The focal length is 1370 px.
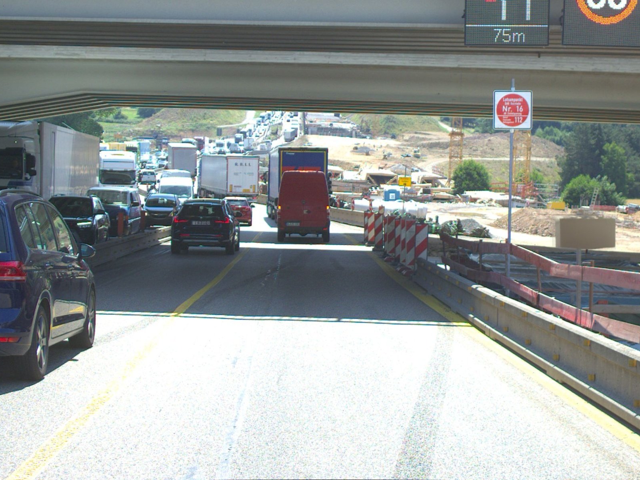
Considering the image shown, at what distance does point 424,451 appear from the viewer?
8838 millimetres

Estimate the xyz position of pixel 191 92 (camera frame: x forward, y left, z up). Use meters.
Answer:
(55.78, 5.24, 5.97)

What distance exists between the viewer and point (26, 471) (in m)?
7.95

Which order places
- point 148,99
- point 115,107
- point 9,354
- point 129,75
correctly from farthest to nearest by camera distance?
point 115,107 → point 148,99 → point 129,75 → point 9,354

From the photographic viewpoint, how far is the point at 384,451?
28.8 ft

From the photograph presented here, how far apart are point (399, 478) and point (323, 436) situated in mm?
1496

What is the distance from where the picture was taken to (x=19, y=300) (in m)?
10.6

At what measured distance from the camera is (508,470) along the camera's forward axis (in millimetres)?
8300

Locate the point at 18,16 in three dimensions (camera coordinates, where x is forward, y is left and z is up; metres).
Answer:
(25.22, 5.55, 4.08)

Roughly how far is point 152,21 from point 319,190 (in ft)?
83.6

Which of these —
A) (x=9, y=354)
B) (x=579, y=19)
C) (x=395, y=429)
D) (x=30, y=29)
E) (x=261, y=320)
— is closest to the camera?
(x=395, y=429)

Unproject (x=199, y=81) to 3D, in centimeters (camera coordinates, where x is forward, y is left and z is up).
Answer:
(5581, 491, 641)

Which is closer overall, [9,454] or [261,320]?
[9,454]

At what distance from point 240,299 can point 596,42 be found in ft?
23.0

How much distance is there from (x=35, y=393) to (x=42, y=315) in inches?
28.2

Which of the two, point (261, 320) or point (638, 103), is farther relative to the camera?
point (638, 103)

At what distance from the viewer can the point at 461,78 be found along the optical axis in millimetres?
53297

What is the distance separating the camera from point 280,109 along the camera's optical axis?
64713mm

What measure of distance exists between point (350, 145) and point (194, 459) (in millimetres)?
62353

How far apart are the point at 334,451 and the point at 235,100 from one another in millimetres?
51338

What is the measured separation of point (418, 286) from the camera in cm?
2671

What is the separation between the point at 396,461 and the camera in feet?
27.7

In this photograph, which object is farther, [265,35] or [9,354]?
[265,35]
